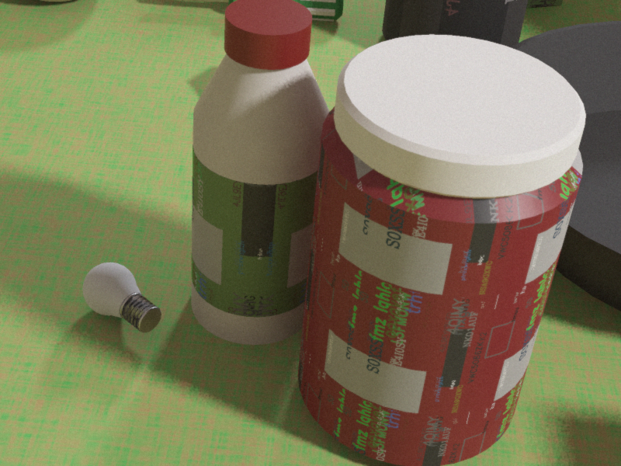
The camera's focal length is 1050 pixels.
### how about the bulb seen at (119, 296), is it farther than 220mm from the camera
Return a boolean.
True

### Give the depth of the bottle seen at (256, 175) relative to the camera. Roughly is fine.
370mm

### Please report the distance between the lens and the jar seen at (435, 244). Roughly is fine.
309mm

